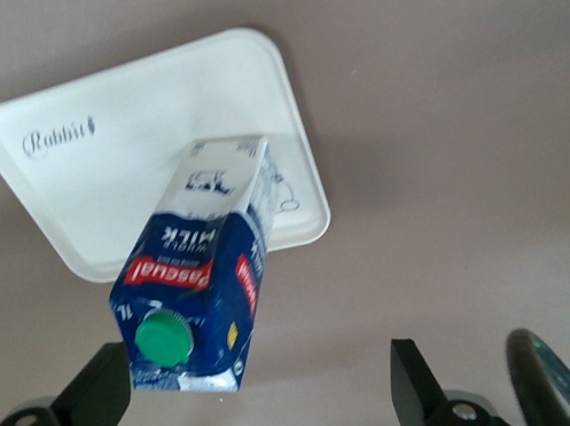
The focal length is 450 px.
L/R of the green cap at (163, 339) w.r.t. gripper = left
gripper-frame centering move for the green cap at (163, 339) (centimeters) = 5.9 to the left, then 3.6 down
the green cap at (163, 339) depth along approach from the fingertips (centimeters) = 8.0
